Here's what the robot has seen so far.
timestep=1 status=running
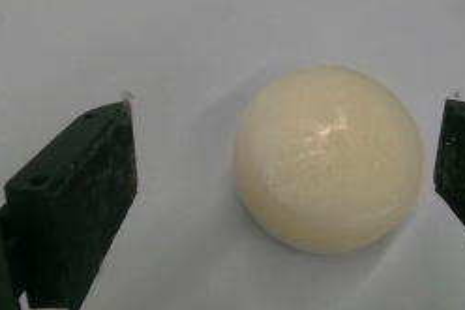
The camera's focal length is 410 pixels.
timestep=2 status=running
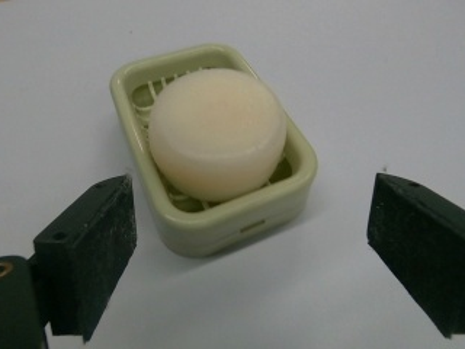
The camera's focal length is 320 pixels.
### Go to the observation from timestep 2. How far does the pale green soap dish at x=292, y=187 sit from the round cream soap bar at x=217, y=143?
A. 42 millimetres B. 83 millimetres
A. 42 millimetres

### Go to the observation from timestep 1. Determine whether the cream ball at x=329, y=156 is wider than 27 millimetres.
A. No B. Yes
B. Yes

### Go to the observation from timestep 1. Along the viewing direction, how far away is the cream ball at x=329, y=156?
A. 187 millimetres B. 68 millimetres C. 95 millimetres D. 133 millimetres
D. 133 millimetres

